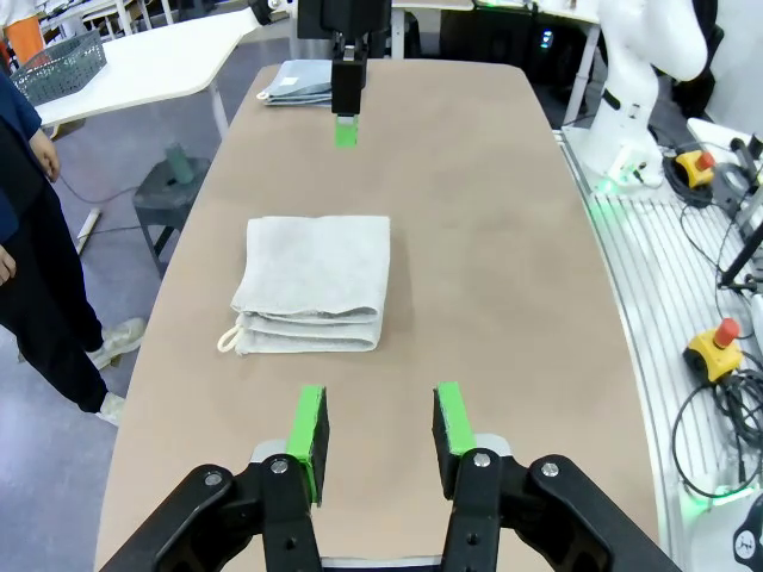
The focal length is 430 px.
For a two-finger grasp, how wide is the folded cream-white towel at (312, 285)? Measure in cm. 17.9
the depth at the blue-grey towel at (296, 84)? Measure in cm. 78.9
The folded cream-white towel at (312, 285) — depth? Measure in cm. 52.1
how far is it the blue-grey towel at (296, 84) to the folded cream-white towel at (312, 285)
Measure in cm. 49.7
